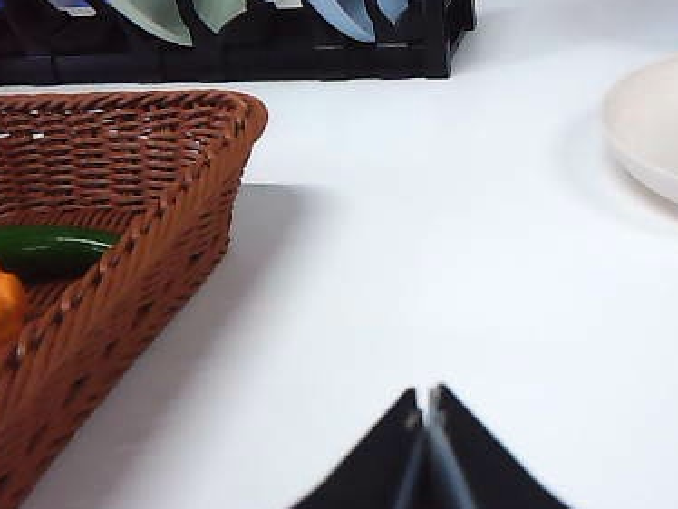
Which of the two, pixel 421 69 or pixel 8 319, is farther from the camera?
pixel 421 69

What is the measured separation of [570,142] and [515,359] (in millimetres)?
192

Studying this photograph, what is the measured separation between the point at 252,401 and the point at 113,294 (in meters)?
0.067

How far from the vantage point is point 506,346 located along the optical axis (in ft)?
1.015

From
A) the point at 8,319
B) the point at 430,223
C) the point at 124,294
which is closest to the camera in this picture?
the point at 124,294

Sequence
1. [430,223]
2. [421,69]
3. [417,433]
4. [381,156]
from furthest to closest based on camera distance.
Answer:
1. [421,69]
2. [381,156]
3. [430,223]
4. [417,433]

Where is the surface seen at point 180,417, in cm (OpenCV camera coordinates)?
(-5.7, 6.0, 30.7)

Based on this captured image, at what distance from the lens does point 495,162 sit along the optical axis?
17.53 inches

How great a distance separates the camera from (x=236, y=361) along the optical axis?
0.330m

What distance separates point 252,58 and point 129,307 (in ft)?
1.115

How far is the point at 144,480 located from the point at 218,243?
0.126m

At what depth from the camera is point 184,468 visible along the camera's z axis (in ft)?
0.935

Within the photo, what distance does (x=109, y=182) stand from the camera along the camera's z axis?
0.425 metres

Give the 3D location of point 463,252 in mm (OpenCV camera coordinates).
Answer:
(57, -1, 372)

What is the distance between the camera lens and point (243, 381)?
31.9 centimetres

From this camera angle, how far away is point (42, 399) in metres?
0.267

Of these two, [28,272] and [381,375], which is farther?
[28,272]

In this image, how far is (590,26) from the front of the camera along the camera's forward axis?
0.615m

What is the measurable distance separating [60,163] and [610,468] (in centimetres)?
31.1

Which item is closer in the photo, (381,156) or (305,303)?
(305,303)

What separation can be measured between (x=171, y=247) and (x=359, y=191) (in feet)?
0.496

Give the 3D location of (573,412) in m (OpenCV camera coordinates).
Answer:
(0.080, 0.054, 0.274)

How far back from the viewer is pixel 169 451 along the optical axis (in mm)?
293
